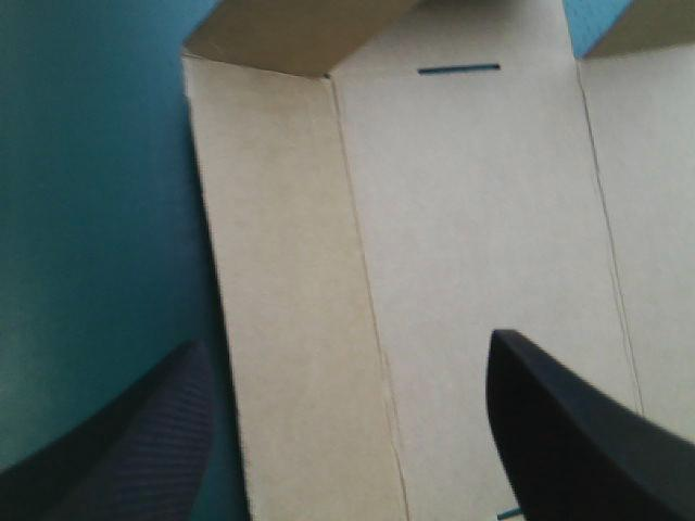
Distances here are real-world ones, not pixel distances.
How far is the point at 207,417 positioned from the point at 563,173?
32.9 cm

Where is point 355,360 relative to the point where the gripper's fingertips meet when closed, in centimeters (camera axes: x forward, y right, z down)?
(20.5, 0.6, 4.6)

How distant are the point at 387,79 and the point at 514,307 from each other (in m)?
0.171

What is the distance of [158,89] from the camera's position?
0.313 meters

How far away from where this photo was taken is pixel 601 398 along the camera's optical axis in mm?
87

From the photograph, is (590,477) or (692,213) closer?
(590,477)

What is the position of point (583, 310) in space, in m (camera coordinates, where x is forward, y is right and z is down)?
(0.367, 0.163, 0.053)

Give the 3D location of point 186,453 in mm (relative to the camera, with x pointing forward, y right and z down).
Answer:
(101, -29, 41)

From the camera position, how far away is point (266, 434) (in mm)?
306

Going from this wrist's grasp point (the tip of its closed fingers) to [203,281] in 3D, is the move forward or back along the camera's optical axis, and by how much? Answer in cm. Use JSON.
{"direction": "forward", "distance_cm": 18.8}

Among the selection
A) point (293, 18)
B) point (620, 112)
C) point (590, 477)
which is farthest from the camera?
point (620, 112)

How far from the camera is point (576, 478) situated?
0.260 ft

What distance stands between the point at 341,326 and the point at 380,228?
0.216ft

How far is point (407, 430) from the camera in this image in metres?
0.329

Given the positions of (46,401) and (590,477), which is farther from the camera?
(46,401)

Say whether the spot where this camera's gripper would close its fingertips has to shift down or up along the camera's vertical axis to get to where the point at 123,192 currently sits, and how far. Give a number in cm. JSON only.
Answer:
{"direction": "up", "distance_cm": 5.5}

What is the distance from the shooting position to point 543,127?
37.5 centimetres

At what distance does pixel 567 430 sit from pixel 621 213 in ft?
1.131

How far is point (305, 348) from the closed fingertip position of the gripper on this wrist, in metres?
0.203

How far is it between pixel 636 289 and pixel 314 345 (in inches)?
9.12

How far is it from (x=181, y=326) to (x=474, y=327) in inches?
7.10

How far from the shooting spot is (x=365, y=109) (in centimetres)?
34.4

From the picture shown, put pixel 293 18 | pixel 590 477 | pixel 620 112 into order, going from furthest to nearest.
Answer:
1. pixel 620 112
2. pixel 293 18
3. pixel 590 477

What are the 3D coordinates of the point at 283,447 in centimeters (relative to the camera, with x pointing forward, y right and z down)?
(30.9, -3.4, 12.3)

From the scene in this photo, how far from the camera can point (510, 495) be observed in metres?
0.341

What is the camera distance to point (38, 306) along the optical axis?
11.22 inches
